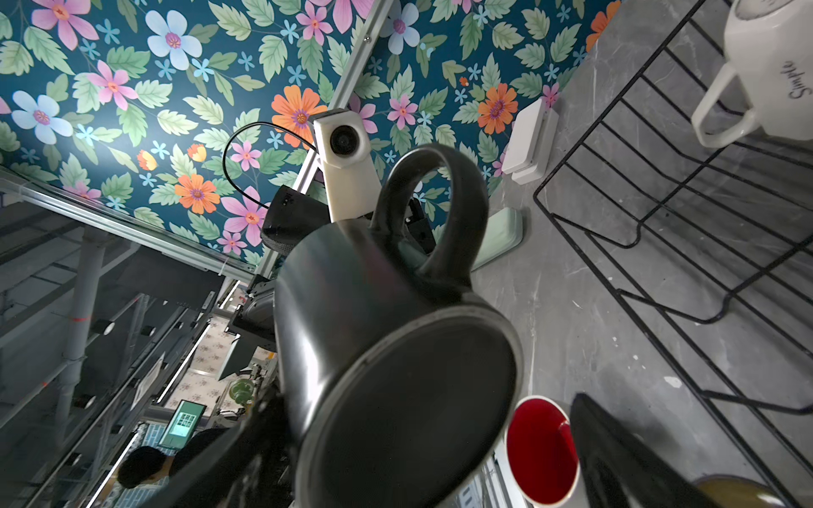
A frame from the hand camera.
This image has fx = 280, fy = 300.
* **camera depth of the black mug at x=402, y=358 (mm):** 79
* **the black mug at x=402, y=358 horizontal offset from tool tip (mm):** left: 5
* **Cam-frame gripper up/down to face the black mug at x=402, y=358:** up
